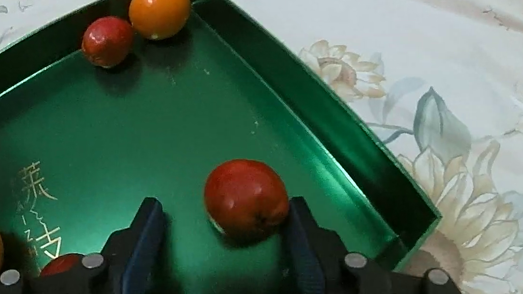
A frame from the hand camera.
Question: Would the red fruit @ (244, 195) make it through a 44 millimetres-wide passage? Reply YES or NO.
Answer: YES.

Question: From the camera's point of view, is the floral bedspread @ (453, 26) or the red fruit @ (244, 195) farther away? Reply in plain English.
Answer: The floral bedspread, by depth.

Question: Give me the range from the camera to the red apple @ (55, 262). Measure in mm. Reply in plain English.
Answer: The camera is 91 millimetres from the red apple @ (55, 262).

